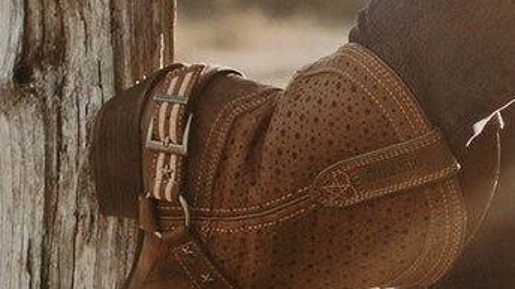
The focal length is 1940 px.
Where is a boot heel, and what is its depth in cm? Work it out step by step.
Location: (120, 150)
Opposite edges: (110, 216), (130, 87)
Size in pixels = sqrt((130 - 110)^2 + (216 - 87)^2) = 131 px
True size ≈ 8.8 cm
Depth = focal length * true size / size in pixels = 1940 * 8.8 / 131 = 130.3 cm
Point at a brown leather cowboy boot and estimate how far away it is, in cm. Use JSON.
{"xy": [261, 232], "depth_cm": 126.5}
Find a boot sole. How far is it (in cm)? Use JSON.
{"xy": [125, 202], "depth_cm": 131.9}
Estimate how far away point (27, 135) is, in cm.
137.7
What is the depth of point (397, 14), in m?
1.23
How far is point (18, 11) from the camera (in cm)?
136.6
